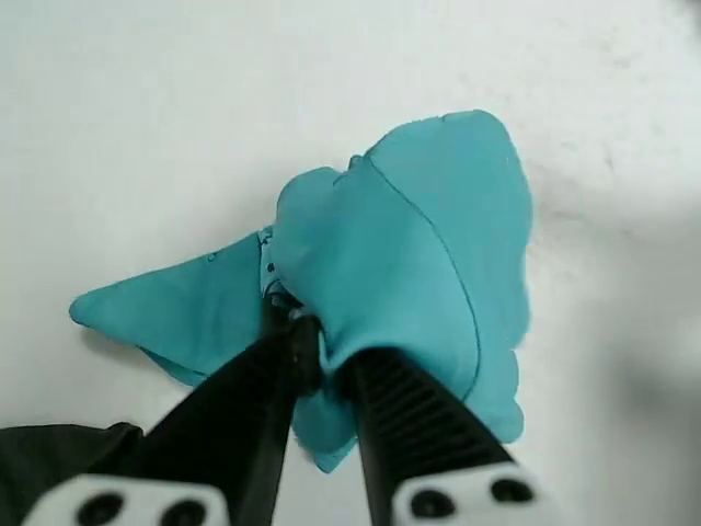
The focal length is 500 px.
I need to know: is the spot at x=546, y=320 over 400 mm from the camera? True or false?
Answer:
False.
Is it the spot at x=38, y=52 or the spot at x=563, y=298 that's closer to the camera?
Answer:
The spot at x=563, y=298 is in front.
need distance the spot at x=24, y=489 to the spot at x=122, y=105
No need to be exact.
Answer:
roughly 241 mm
